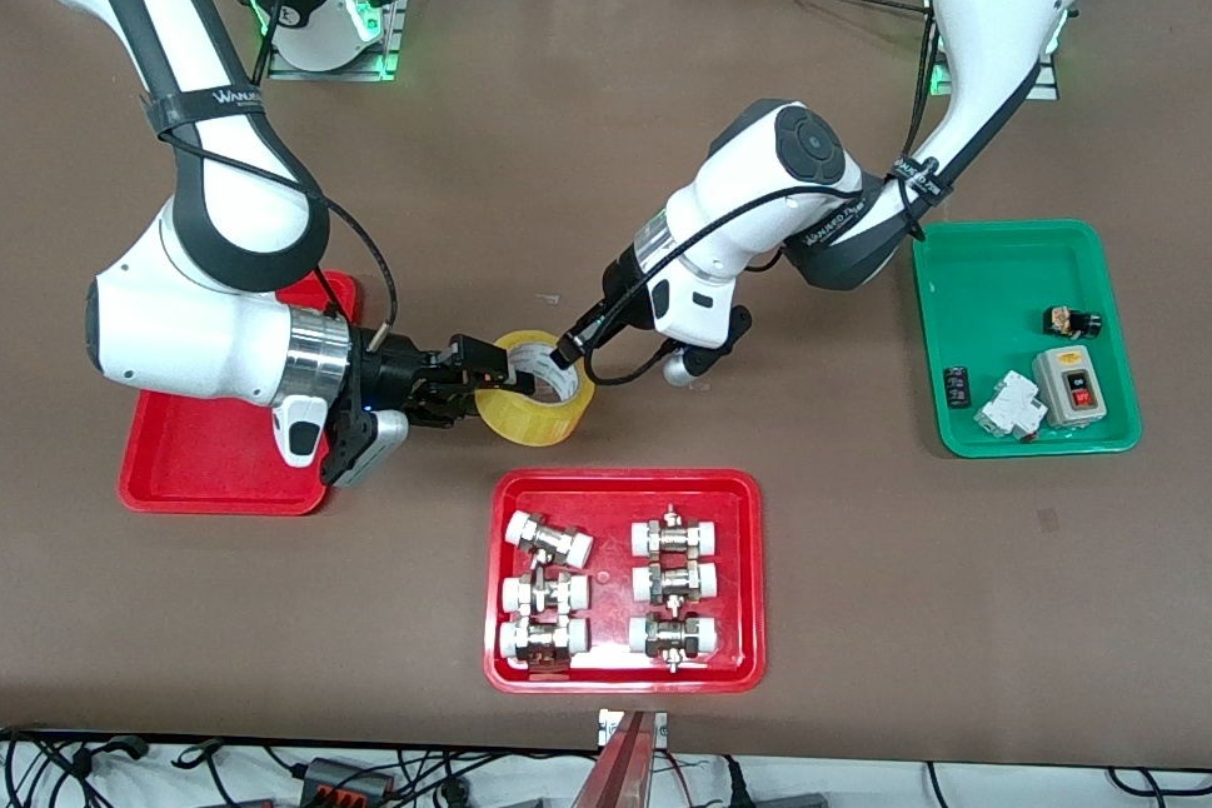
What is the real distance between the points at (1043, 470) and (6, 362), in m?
1.41
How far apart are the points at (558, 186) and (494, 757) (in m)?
0.77
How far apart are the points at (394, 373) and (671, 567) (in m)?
0.47
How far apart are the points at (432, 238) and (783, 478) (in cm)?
60.4
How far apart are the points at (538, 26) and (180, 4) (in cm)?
80.5
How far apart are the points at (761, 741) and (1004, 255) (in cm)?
73.5
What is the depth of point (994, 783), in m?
0.95
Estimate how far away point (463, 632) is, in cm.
100.2
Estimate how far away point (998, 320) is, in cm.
113.1
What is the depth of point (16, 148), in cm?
123.3
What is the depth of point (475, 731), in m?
0.97
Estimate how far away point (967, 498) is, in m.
1.06
